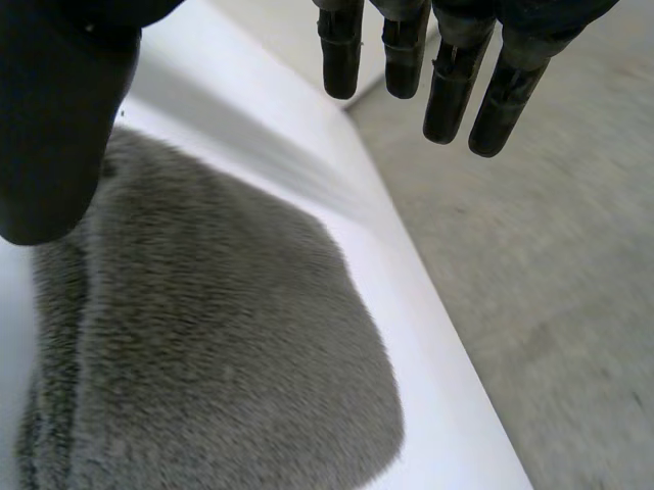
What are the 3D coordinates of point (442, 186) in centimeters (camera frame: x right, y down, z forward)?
(21.3, -9.9, 71.9)

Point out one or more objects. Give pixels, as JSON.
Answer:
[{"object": "towel", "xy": [215, 346]}]

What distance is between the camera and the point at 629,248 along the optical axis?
1.741 feet

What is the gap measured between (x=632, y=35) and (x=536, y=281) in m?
0.388

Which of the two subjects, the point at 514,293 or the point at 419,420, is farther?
the point at 514,293

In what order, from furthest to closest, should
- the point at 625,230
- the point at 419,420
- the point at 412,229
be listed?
the point at 412,229 > the point at 625,230 > the point at 419,420

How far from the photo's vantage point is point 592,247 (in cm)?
55.7

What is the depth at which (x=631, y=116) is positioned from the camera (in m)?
0.564

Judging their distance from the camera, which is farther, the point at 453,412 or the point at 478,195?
the point at 478,195

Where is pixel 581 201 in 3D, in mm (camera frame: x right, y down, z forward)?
(374, -58, 578)

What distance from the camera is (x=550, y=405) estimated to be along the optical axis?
1.785 feet

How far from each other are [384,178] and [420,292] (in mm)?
273

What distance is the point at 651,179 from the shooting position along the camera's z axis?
53.3cm

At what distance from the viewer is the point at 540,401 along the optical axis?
21.76 inches

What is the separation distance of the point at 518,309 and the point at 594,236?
0.146 metres

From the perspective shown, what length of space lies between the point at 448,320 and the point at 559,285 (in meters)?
0.168

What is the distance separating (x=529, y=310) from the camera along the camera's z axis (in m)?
0.587

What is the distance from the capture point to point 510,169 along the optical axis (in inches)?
25.66
